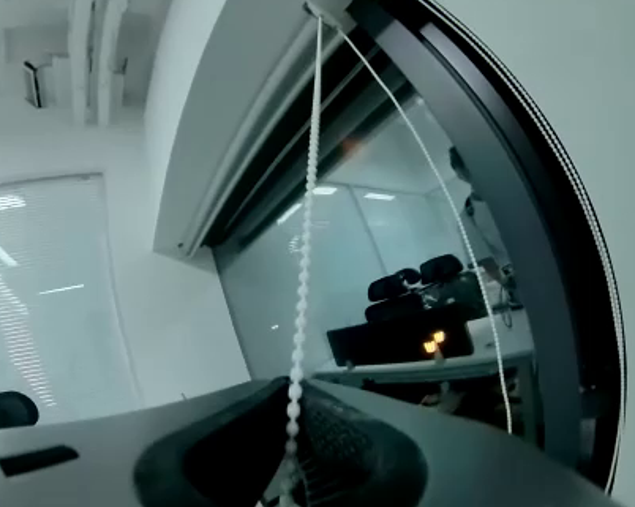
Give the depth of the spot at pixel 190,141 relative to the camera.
60.6 centimeters
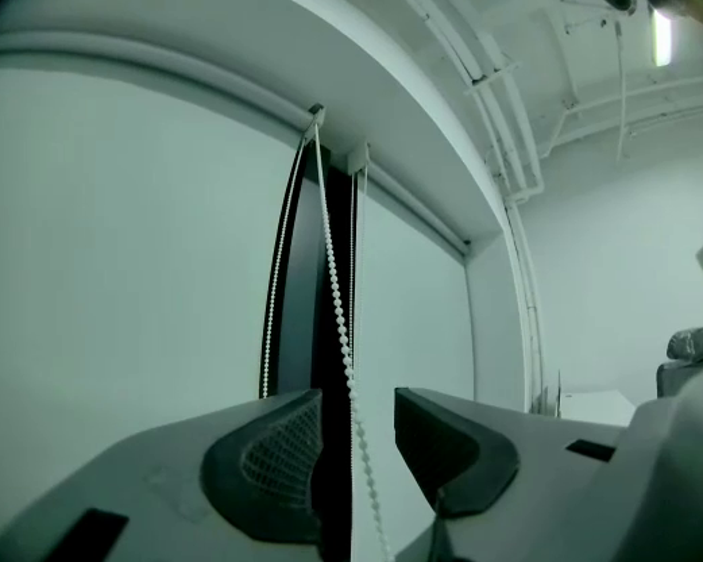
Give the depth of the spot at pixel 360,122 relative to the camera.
40.7 centimeters
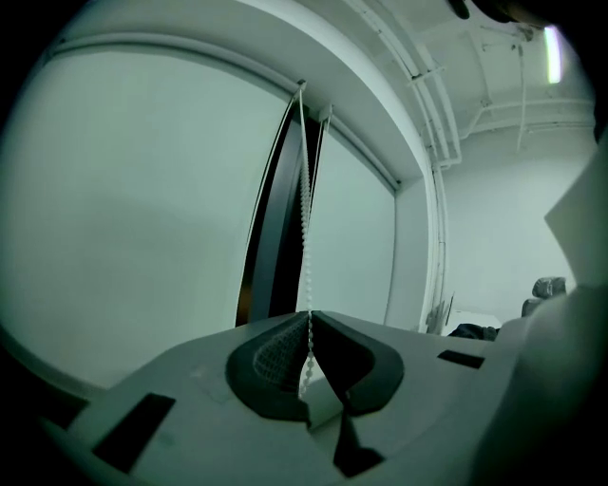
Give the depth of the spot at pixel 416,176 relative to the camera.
75.1 centimeters
